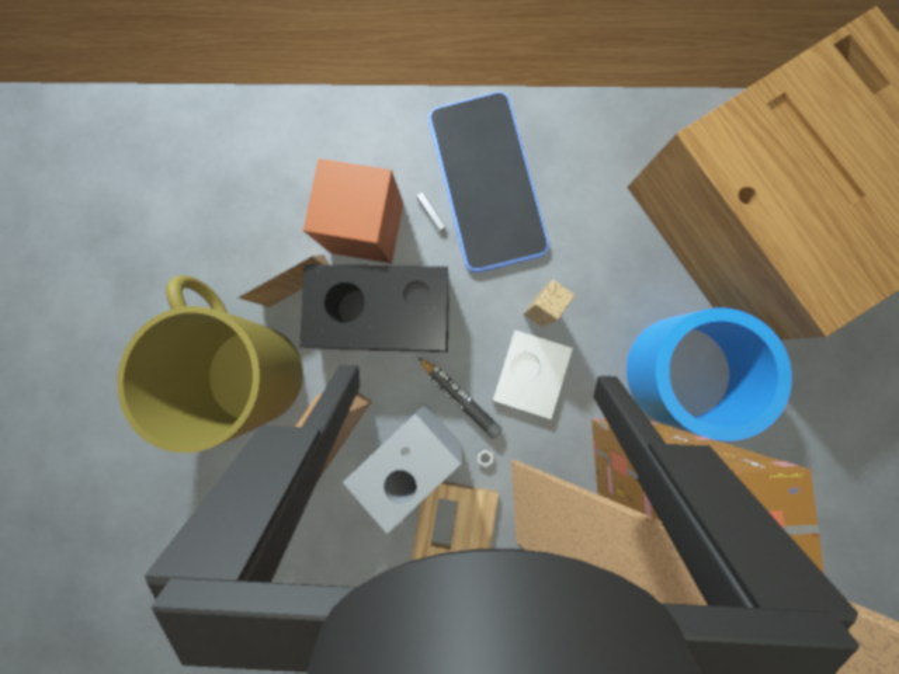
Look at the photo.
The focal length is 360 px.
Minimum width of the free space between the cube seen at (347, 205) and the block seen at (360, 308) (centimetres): 1.2
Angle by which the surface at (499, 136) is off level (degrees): 0
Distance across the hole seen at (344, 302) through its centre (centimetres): 3.2
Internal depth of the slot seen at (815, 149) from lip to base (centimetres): 0.4
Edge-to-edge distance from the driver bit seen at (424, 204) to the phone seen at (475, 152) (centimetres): 0.8
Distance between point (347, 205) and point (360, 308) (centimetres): 8.5
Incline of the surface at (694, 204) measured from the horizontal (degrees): 90
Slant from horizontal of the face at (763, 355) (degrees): 90
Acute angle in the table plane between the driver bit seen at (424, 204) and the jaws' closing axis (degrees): 55
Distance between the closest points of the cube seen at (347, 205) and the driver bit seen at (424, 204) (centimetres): 1.2
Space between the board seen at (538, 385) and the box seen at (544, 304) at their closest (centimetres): 1.0
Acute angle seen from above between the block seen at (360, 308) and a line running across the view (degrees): 1
